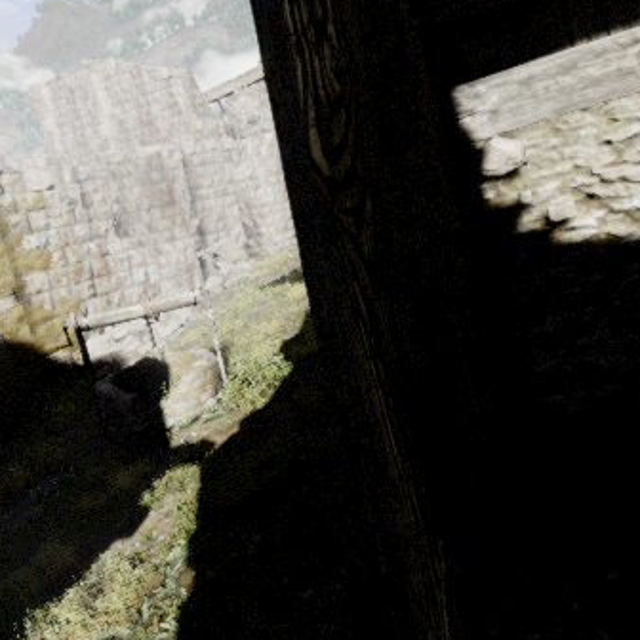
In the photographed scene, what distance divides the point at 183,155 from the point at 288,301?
13196 millimetres

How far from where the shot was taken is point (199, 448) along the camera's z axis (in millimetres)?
8834

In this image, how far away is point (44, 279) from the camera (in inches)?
599

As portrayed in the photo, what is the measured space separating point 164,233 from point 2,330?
501 cm

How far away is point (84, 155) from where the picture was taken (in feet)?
115

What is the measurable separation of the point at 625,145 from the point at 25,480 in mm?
11033

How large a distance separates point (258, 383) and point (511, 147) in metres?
6.38

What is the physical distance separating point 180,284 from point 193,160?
9.23 metres

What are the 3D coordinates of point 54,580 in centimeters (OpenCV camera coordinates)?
(-283, 276, 722)

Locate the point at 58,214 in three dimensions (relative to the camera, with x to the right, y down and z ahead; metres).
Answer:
(-6.37, -2.67, 15.48)

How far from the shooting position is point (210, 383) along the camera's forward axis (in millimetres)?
10562

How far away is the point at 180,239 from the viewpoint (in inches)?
707

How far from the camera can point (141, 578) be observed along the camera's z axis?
242 inches

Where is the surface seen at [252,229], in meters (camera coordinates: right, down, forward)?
(-2.31, -3.24, 21.43)

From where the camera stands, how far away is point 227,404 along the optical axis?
10203 millimetres

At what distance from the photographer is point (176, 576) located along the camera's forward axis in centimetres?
606

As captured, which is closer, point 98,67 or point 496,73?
point 496,73

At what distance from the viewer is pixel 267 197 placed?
20.8 m

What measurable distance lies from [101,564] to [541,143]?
20.7ft
